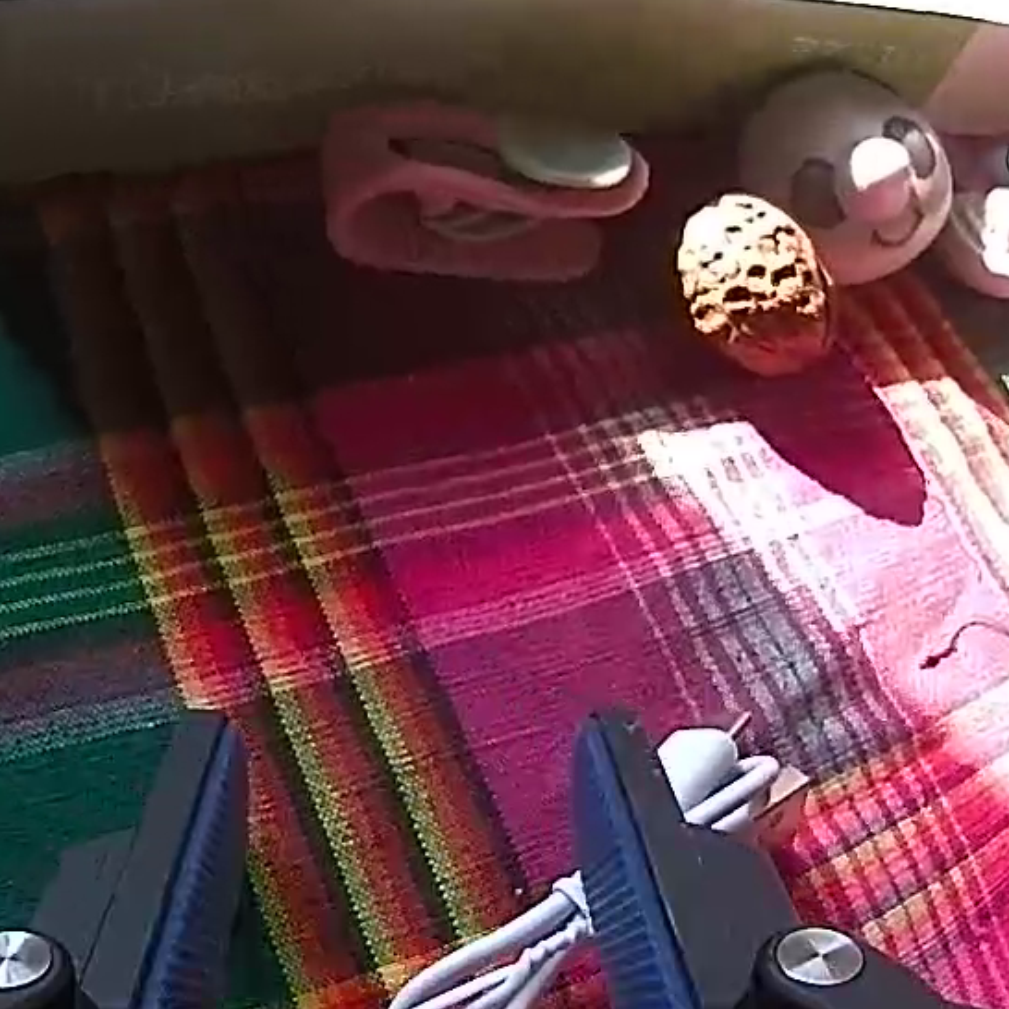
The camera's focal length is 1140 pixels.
To bring the pink clip at (444, 191) to the walnut at (753, 274), should the robot move it toward the left or the right side of the image?
A: left
B: right
-> B: right
Would you say the pink clip at (444, 191) is wider than 57 mm?
A: Yes
B: No
-> B: No
